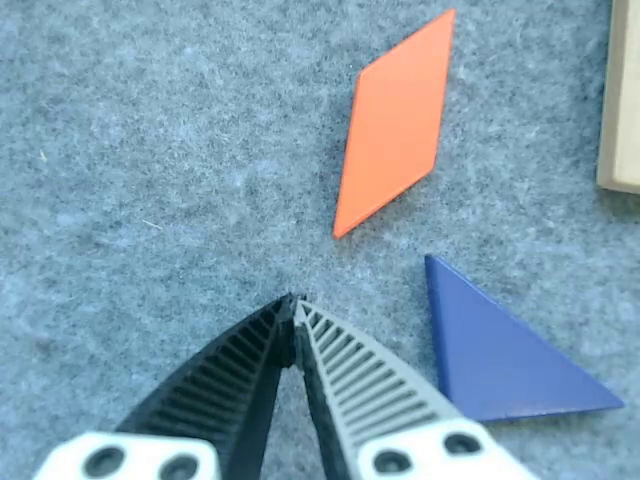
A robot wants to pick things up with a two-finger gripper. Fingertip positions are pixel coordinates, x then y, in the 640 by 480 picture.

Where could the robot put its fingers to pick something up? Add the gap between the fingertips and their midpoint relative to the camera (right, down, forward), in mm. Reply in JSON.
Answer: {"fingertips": [[433, 436], [545, 293]], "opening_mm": 51, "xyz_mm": [47, 35, 126]}

